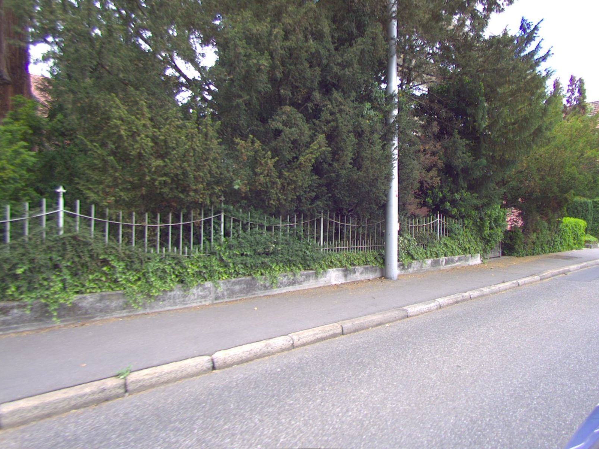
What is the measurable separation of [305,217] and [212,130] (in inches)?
95.0

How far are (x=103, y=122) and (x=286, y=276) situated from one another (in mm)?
3749

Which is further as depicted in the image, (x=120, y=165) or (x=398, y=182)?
(x=398, y=182)

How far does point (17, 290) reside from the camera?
4528 mm

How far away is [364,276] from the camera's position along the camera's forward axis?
8.18 m

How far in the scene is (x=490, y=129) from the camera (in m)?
10.9

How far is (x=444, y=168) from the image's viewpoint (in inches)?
454

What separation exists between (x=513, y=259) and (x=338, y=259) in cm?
794

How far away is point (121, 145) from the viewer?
509 centimetres

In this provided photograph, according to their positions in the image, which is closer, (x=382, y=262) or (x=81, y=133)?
(x=81, y=133)

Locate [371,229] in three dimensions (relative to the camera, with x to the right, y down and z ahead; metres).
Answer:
(1.78, 0.11, 9.10)

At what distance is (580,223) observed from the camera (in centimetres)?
1832

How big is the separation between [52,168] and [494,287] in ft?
29.6

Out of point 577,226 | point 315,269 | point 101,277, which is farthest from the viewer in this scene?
point 577,226

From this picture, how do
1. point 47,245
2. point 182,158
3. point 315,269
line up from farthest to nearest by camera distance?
1. point 315,269
2. point 182,158
3. point 47,245

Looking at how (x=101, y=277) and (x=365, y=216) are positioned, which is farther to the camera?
(x=365, y=216)

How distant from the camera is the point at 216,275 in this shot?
19.9ft

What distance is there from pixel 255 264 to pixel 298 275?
90 centimetres

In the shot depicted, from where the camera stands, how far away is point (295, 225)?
23.5 feet

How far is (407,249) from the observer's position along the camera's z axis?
30.9 ft

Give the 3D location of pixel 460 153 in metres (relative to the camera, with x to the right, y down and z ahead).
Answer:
(4.28, -1.82, 9.70)

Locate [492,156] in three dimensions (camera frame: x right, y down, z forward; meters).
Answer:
(5.94, -2.01, 11.20)

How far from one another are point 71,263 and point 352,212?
6024mm
